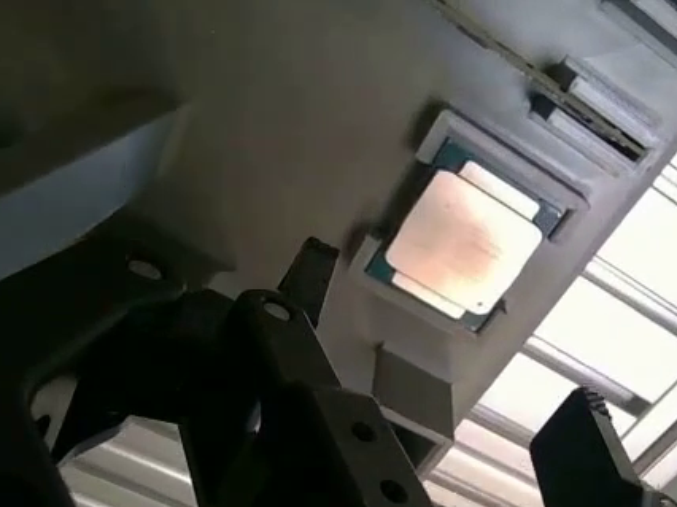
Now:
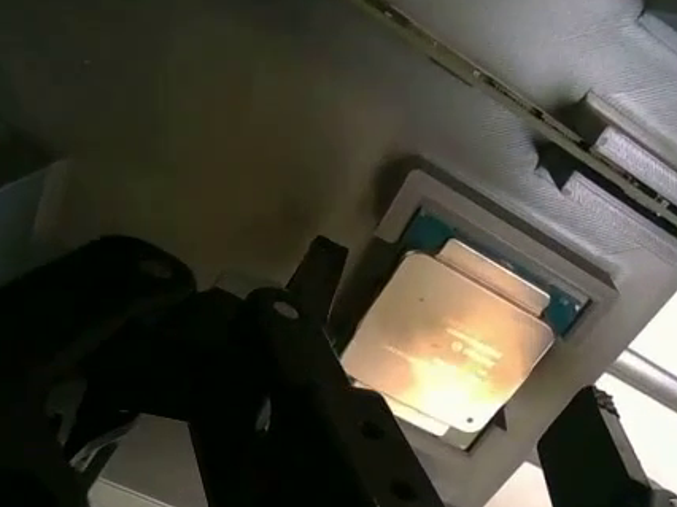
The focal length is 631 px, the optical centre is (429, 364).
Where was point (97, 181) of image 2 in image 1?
[212, 119]
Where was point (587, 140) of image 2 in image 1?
[564, 85]
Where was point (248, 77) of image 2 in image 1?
[327, 43]
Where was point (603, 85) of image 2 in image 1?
[576, 51]
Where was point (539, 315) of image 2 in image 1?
[531, 220]
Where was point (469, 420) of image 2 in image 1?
[479, 304]
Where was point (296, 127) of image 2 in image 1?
[359, 80]
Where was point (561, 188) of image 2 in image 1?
[547, 123]
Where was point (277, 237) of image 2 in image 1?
[340, 163]
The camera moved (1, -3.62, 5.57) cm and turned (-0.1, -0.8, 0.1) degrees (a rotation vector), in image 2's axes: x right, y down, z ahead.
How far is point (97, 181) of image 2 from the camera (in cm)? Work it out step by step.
Match in image 1: (212, 119)
Lens distortion: small
Without the rotation = (212, 119) rotated by (0.1, 0.8, -0.1) degrees = (221, 119)
Parallax in x = 221 - 97 = 124 px
Pixels from centre = 221 - 429 = -208 px
Depth = (focal length * move right - pixels from centre * move ahead) / parallax = (631 * 1 - (-208) * 5.57) / 124 = (631 - (-1158.56)) / 124 = 1789.56 / 124 = 14.4 cm
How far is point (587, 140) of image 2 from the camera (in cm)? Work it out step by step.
Match in image 1: (564, 85)
Lens distortion: small
Without the rotation = (564, 85) rotated by (0.1, 0.8, -0.1) degrees = (573, 83)
Parallax in y = 83 - 140 = -57 px
Pixels from centre = 83 - 364 = -281 px
Depth = (focal length * move down - pixels from centre * move ahead) / parallax = (631 * (-3.62) - (-281) * 5.57) / (-57) = (-2284.22 - (-1565.17)) / (-57) = -719.05 / (-57) = 12.6 cm
